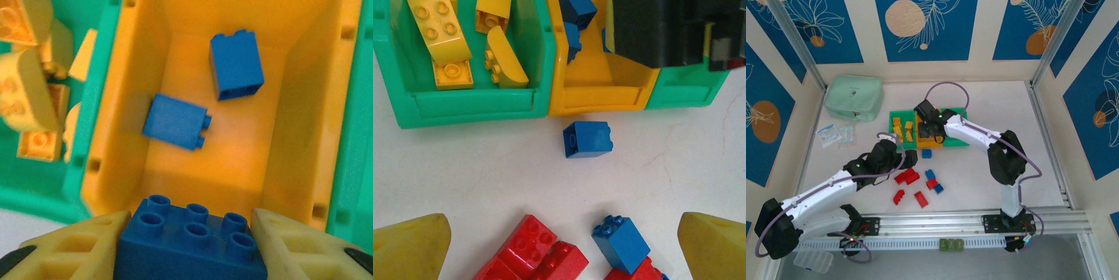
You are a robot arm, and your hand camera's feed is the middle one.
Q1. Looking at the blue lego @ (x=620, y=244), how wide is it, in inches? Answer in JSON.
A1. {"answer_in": 1.7}

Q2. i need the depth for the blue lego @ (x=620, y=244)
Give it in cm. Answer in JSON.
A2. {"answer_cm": 20.8}

